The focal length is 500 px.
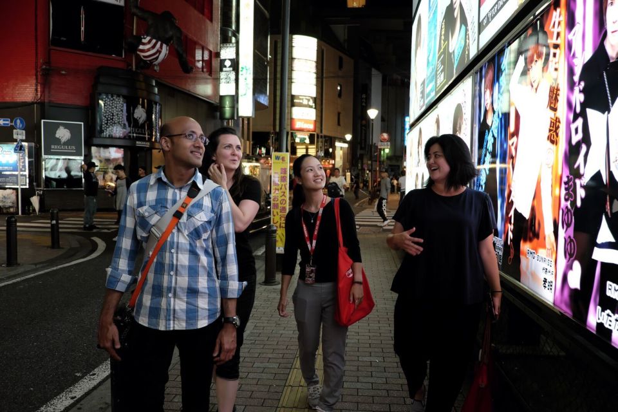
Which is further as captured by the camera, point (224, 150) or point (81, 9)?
point (81, 9)

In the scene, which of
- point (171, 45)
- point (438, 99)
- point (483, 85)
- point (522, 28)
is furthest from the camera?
point (171, 45)

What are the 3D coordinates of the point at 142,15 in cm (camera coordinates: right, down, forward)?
(-807, -922, 2448)

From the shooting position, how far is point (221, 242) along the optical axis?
262cm

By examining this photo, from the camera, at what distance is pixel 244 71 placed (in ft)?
109

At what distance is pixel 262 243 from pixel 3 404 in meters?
9.49

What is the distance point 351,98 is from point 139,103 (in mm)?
56034

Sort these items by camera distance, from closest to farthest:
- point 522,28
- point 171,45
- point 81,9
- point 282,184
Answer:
point 522,28 → point 282,184 → point 81,9 → point 171,45

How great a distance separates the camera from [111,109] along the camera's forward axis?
2317cm

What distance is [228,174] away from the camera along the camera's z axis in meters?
3.38

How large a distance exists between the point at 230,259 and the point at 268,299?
4.80 meters

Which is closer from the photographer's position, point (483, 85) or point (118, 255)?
point (118, 255)

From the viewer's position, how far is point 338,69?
233 ft

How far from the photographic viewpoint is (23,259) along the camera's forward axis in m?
10.4

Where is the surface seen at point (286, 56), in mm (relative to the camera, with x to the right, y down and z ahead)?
(-486, -3277, 11055)

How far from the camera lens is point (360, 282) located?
3588 millimetres

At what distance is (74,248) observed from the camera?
40.0ft

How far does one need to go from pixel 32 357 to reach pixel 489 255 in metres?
4.50

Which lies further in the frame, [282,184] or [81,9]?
[81,9]

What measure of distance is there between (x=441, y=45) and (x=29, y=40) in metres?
21.3

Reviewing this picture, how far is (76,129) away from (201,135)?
2270 cm

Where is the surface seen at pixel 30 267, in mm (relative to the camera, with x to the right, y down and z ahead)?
(-5329, 1177, 9664)

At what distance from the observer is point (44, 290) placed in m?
7.95
